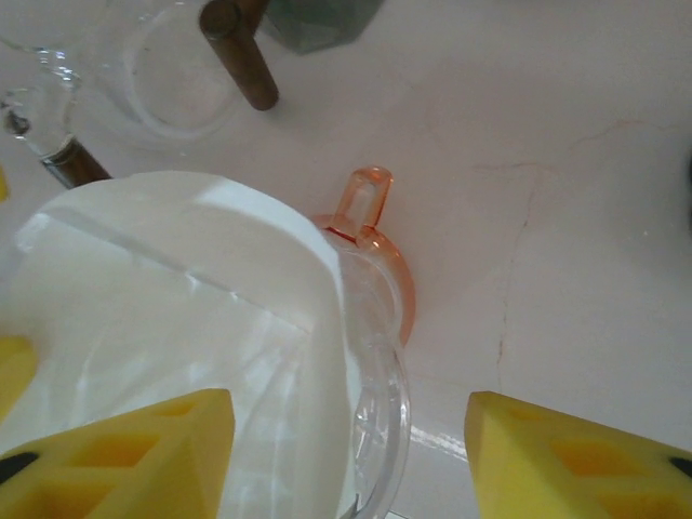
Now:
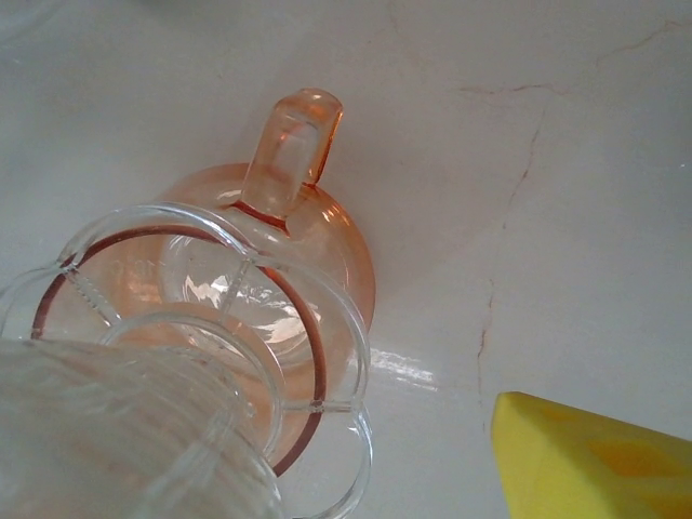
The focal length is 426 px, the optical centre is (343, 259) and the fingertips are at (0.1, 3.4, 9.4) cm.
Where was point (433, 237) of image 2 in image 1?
[459, 268]
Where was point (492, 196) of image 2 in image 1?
[502, 239]
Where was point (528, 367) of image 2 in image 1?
[538, 373]
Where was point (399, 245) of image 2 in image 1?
[435, 274]
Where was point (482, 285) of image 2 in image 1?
[498, 306]
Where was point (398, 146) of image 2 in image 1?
[432, 205]
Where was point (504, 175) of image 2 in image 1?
[510, 225]
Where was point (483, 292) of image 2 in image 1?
[499, 311]
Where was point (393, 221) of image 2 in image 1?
[430, 257]
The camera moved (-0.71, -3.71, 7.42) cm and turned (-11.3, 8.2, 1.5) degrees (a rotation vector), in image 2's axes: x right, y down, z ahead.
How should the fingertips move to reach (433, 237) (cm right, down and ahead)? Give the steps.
Match in image 1: (459, 268)
Lens distortion: small
Without the rotation = (459, 268) rotated by (11.3, -8.2, -1.5) degrees = (396, 182)
Shift in y = 182 - 237 = -55 px
Pixels from centre = 182 - 259 = -77 px
Depth = (focal length * move down - pixels from centre * move ahead) / shift = (426 * (-3.71) - (-77) * 7.42) / (-55) = (-1580.46 - (-571.34)) / (-55) = -1009.12 / (-55) = 18.3 cm
Right of the camera = (x - centre x) * depth / focal length = (433 - 343) * 18.3 / 426 = 3.9 cm
Down from the camera = (y - centre y) * depth / focal length = (237 - 259) * 18.3 / 426 = -0.9 cm
From the fingertips = (right, down, depth) - fingertips = (3.9, -0.9, 18.3) - (0.1, 3.4, 9.4) = (3.8, -4.3, 8.9) cm
Between the fingers? no
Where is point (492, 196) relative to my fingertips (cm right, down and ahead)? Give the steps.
Match in image 1: (502, 239)
Lens distortion: small
Without the rotation = (502, 239) rotated by (11.3, -8.2, -1.5) degrees = (437, 152)
Shift in x = 437 - 492 = -55 px
Pixels from centre = 437 - 343 = 94 px
Depth = (focal length * move right - pixels from centre * move ahead) / shift = (426 * (-0.71) - 94 * 7.42) / (-55) = (-302.46 - 697.48) / (-55) = -999.94 / (-55) = 18.2 cm
Right of the camera = (x - centre x) * depth / focal length = (492 - 343) * 18.2 / 426 = 6.4 cm
Down from the camera = (y - centre y) * depth / focal length = (196 - 259) * 18.2 / 426 = -2.7 cm
From the fingertips = (right, down, depth) - fingertips = (6.4, -2.7, 18.2) - (0.1, 3.4, 9.4) = (6.3, -6.1, 8.8) cm
Between the fingers? no
